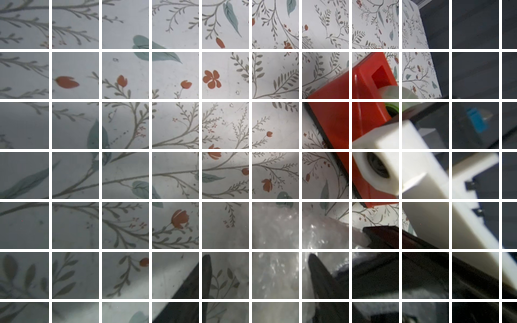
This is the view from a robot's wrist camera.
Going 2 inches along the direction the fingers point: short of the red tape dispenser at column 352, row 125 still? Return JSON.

{"estimate": true}

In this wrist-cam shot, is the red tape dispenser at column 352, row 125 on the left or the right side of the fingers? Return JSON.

{"estimate": "right"}

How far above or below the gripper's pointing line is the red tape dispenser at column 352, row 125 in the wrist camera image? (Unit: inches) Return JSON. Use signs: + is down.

{"down_in": -1.4}

